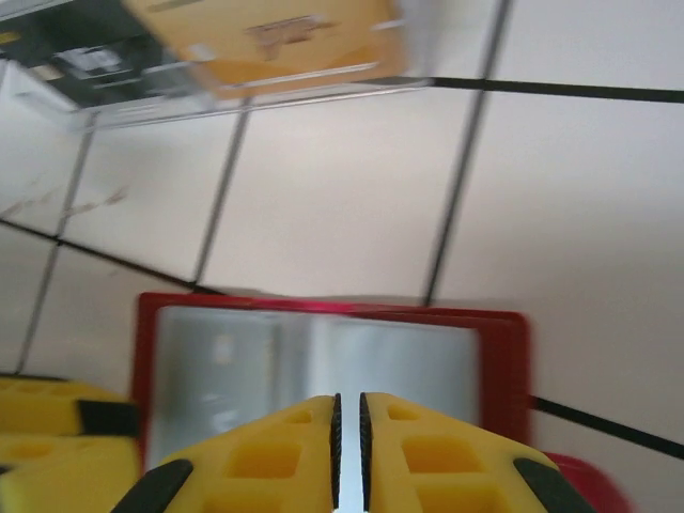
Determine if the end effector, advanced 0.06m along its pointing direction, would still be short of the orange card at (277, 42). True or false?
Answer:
true
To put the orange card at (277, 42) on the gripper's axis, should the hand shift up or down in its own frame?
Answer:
up
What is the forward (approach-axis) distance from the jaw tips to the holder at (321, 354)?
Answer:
0.05m
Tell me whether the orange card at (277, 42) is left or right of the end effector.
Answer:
left
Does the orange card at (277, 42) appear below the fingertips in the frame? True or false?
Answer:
false
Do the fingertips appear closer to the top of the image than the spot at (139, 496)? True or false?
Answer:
true
